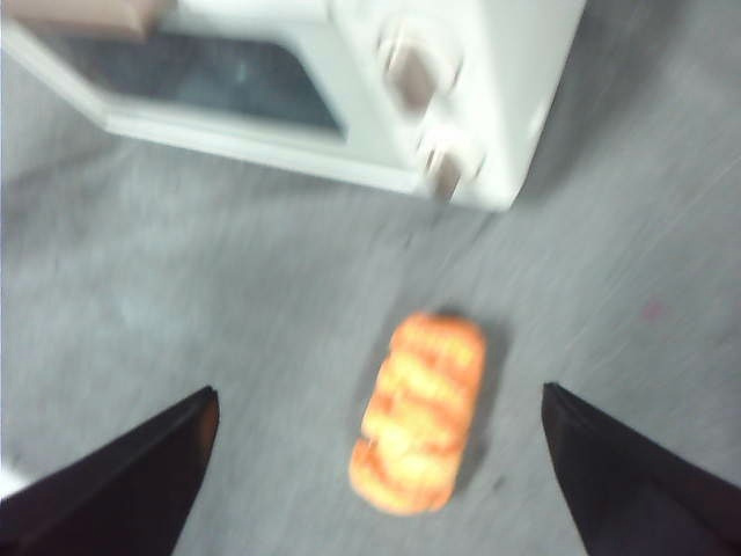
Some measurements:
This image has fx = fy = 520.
What is the two-direction offset between the gripper axis and the golden-orange lumpy bread at pixel (405, 462)?
=> 1 in right; 5 in down
Along the approach direction, how far is the golden-orange lumpy bread at pixel (405, 462) past the fingertips?
=> approximately 5 in
